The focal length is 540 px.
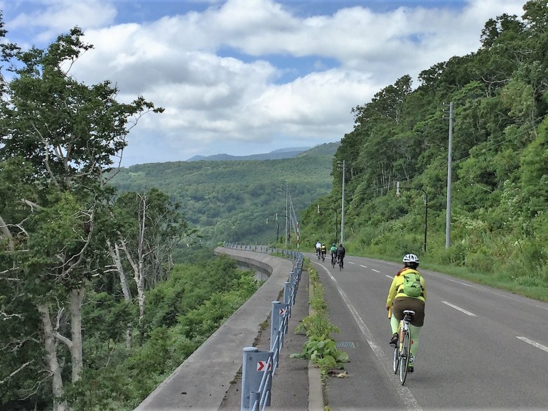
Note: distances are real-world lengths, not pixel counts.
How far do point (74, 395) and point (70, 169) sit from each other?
9.95 m

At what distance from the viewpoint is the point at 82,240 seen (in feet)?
66.4

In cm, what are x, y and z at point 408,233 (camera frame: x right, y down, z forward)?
(1361, 285, 5540)

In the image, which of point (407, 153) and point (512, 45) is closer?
point (512, 45)

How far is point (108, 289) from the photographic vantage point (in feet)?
195

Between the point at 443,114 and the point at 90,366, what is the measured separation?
46768 mm

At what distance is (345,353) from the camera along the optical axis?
8.80 metres

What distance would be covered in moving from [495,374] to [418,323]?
5.33ft

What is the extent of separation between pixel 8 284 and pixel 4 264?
1413 mm

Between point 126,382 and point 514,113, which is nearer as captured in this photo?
point 126,382

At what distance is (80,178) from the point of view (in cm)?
2444

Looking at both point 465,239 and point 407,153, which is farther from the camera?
point 407,153

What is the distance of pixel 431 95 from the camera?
80.4 meters

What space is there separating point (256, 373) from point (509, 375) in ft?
14.6

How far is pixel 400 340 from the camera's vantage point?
737 centimetres

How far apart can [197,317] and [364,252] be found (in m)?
40.1

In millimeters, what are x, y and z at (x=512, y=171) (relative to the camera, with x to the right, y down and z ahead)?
(19416, -2750, 44867)

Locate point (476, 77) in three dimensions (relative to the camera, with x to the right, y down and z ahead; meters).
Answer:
(24.39, -15.48, 66.23)

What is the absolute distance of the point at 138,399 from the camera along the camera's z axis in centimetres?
1027

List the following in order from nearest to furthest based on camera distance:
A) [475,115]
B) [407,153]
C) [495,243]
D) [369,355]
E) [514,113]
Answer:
[369,355], [495,243], [514,113], [475,115], [407,153]

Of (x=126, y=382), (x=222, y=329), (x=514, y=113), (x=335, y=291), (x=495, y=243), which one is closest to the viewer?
(x=222, y=329)

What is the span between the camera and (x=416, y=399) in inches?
264

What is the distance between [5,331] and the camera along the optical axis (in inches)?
844
